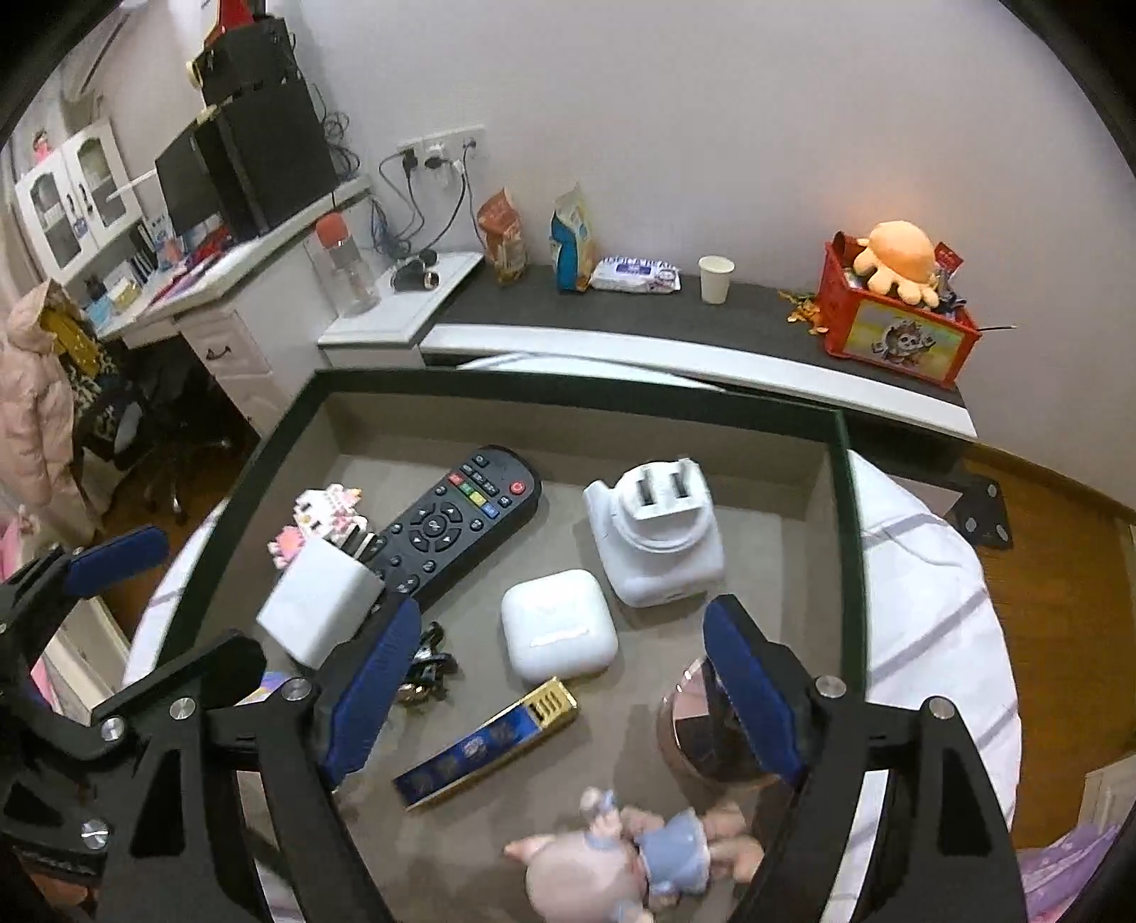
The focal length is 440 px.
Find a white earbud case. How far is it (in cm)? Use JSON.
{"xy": [558, 625], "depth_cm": 16.3}
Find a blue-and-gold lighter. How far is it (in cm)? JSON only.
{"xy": [490, 746], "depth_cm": 13.8}
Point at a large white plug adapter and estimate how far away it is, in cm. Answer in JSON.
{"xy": [657, 540], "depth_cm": 15.4}
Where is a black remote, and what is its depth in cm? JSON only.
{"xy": [455, 519], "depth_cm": 20.1}
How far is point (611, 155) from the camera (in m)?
0.739
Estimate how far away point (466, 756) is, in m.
0.136
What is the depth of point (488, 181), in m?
0.860
